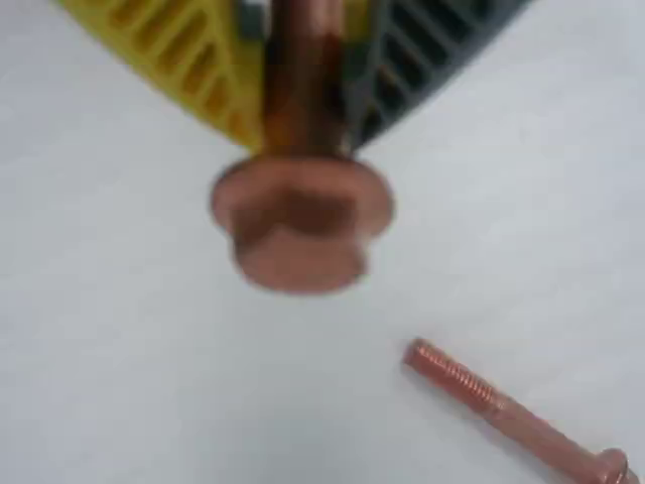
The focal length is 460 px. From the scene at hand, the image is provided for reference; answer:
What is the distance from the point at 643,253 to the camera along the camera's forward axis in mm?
241

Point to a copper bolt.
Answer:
[300,217]
